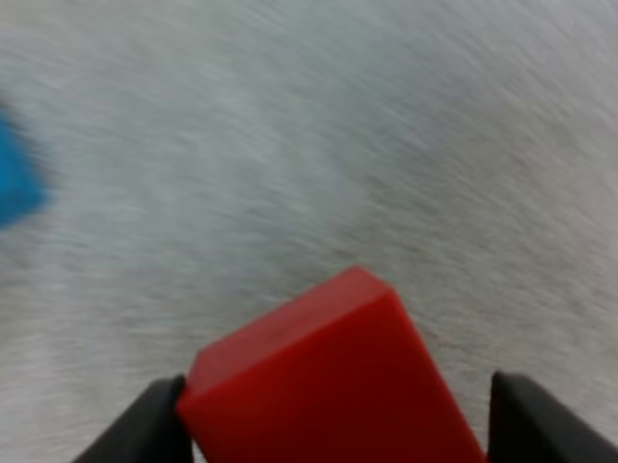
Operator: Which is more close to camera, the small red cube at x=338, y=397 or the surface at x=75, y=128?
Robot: The small red cube at x=338, y=397 is closer to the camera.
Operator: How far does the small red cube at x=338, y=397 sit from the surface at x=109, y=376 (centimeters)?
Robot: 17 cm or so.
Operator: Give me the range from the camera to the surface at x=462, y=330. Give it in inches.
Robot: Approximately 11 in.
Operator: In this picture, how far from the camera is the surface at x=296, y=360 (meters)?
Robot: The surface at x=296, y=360 sits about 0.11 m away.
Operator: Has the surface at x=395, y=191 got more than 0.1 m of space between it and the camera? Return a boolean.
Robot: true
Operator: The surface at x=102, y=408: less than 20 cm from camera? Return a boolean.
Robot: false
